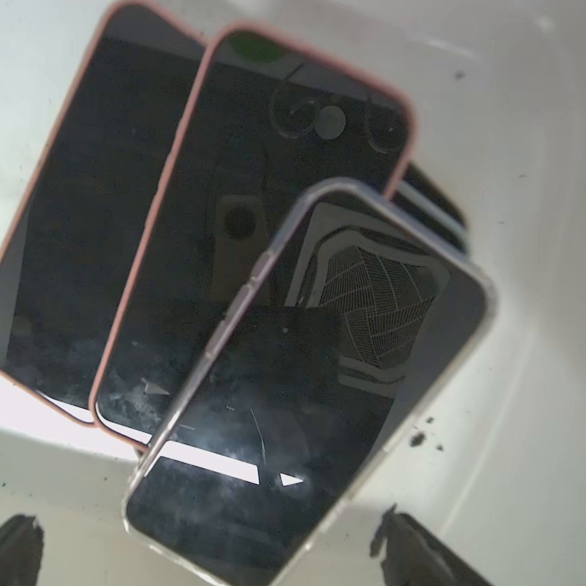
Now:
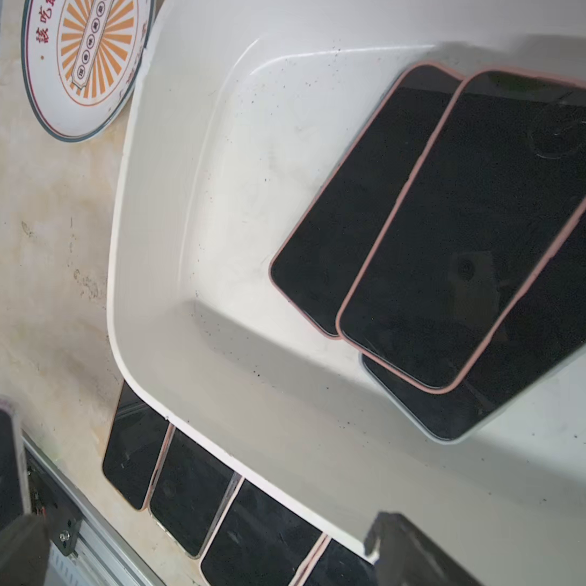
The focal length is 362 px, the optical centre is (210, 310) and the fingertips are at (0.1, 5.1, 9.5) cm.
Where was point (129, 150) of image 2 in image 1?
out of view
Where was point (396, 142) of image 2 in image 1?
[117, 129]
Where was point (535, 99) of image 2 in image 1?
[268, 73]
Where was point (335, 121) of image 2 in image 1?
[29, 85]
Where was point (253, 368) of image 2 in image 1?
out of view
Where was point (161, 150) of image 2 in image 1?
out of view
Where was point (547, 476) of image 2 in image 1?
[347, 512]
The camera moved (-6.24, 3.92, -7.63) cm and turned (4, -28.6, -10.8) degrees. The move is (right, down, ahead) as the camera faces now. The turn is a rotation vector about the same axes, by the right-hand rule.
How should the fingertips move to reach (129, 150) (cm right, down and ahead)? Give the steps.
Same point in image 1: out of view, so can't triangulate
Estimated depth ≈ 25.1 cm
Right of the camera ≈ -5.6 cm
Down from the camera ≈ -10.4 cm
From the fingertips = (right, down, depth) - fingertips = (-5.6, -10.4, 25.1) - (0.1, 5.1, 9.5) = (-5.7, -15.5, 15.6) cm
Between the fingers? no
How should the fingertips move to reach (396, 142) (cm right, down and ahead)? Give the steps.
Same point in image 1: (117, 129)
Lens distortion: small
With the camera's turn undone = (117, 129) rotated by (-4, 28.6, 10.8) degrees = (334, 160)
Parallax in x = 334 - 396 = -62 px
Pixels from centre = 334 - 210 = 124 px
Depth = (focal length × move right - pixels from centre × move ahead) / parallax = (362 × (-6.24) - 124 × (-7.63)) / (-62) = (-2258.88 - (-946.12)) / (-62) = -1312.76 / (-62) = 21.2 cm
Right of the camera ≈ 10.9 cm
Down from the camera ≈ -9.2 cm
From the fingertips = (right, down, depth) - fingertips = (10.9, -9.2, 21.2) - (0.1, 5.1, 9.5) = (10.8, -14.3, 11.7) cm
Between the fingers? no
